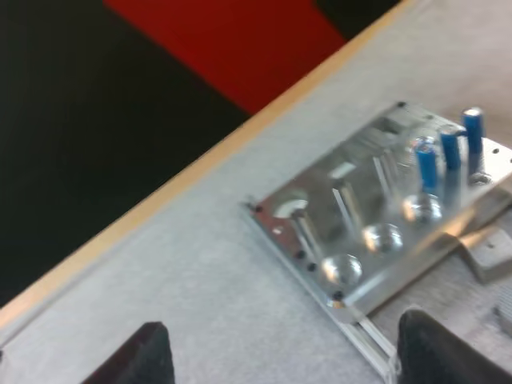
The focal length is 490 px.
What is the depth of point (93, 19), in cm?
92.0
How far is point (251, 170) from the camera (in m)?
0.726
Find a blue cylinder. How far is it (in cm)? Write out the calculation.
Position in the image: (449, 132)
Opposite edges: (449, 124), (451, 168)
Span in the image = √((451 − 449)² + (168 − 124)²) = 44 px
Real span ≈ 4.6 cm
Depth = focal length × real span ÷ span in the image = 490 × 4.6 ÷ 44 = 51.2 cm
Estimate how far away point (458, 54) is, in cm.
72.6
